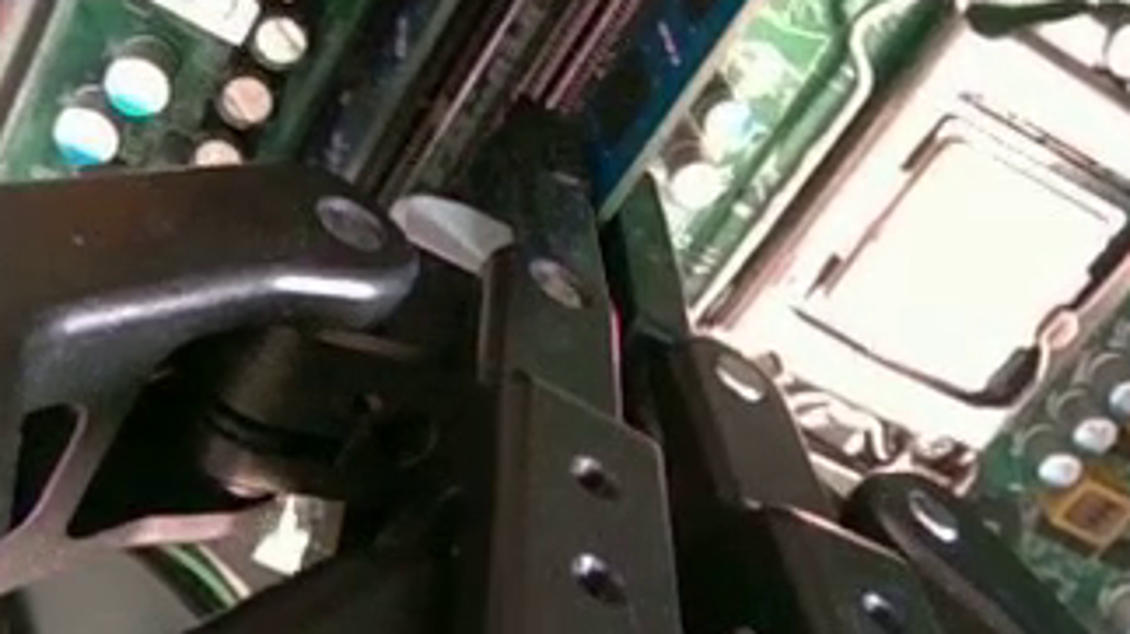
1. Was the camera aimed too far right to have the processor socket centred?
No
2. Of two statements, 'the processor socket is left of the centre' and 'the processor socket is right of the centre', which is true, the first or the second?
The second
